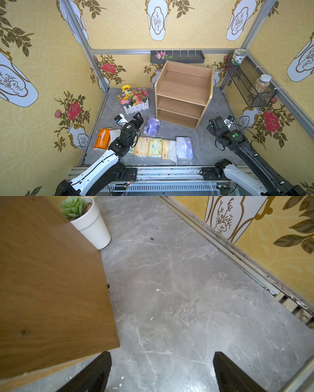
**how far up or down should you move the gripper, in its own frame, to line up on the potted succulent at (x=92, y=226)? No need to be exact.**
up by 107 mm

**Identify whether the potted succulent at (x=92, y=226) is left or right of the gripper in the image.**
left

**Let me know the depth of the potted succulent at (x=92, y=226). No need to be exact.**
around 270 mm

